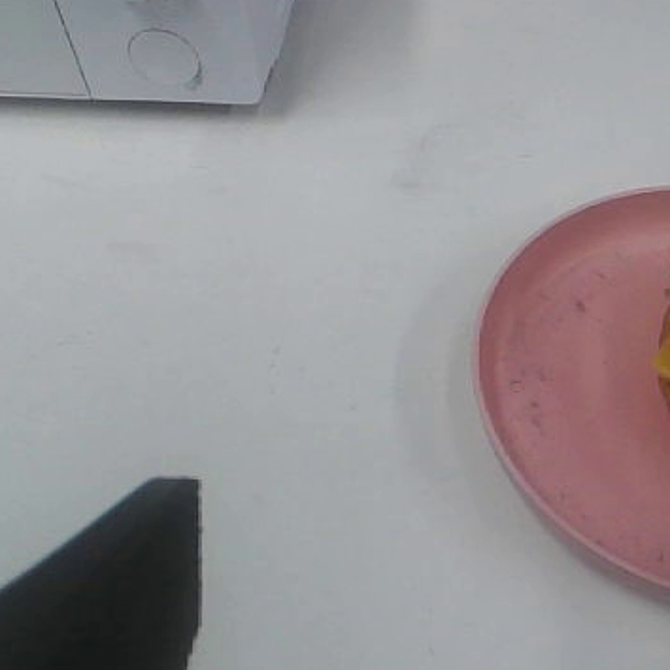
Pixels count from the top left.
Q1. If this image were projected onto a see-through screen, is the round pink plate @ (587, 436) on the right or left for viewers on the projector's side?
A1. right

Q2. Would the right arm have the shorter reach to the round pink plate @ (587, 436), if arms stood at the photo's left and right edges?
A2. yes

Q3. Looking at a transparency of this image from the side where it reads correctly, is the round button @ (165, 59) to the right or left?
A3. left

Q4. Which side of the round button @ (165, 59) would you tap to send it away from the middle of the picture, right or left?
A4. right

